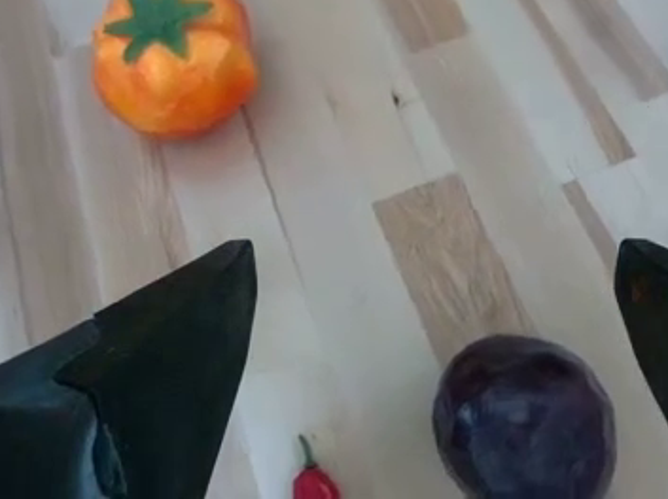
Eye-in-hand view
With the gripper as reference, the purple vegetable located at (523,414) sits to the right.
Only counting the approach direction, the purple vegetable located at (523,414) is forward of the fingertip plane by 0.068 m.
For the jaws to point directly at the purple vegetable located at (523,414), the camera frame direction is down.
